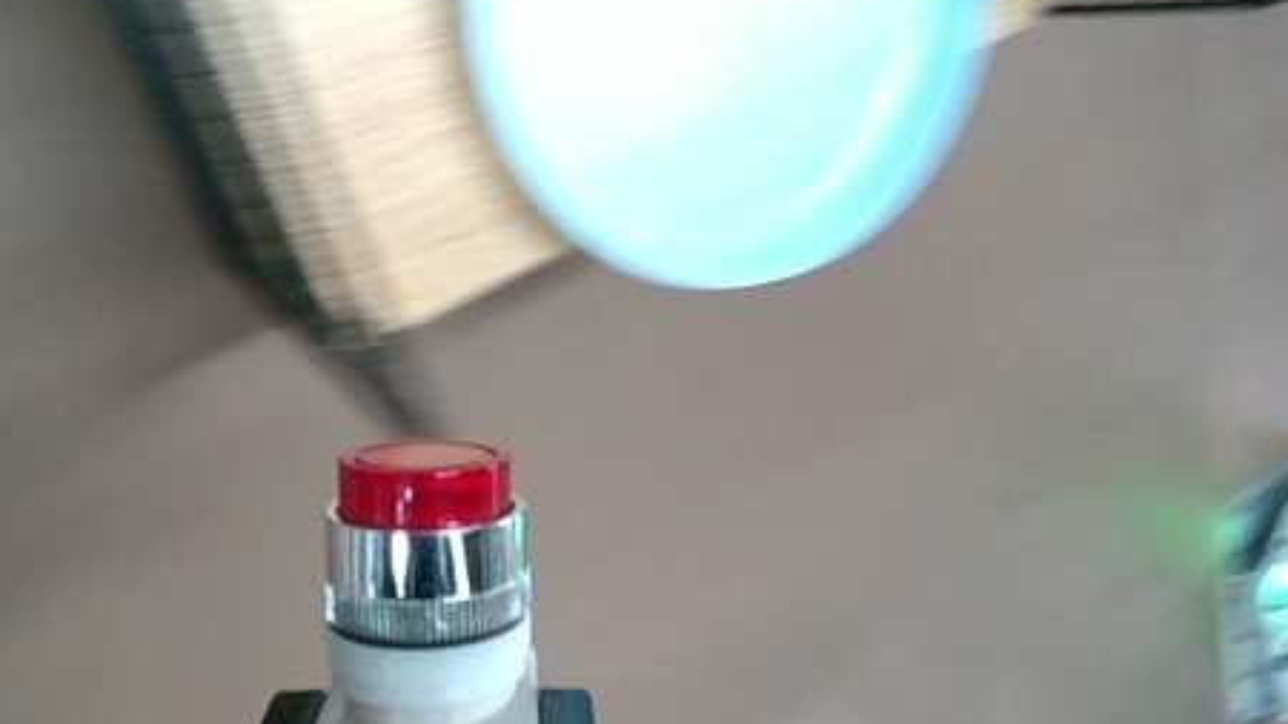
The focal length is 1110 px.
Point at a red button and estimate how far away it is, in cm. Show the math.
Position in the image: (419, 487)
Opposite edges: (339, 486), (508, 486)
Apparent size = 508 - 339 = 169 px
True size ≈ 2.2 cm
Depth = focal length * true size / apparent size = 1110 * 2.2 / 169 = 14.4 cm
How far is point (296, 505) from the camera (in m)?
0.51
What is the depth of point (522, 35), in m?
0.33
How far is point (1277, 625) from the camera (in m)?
0.86
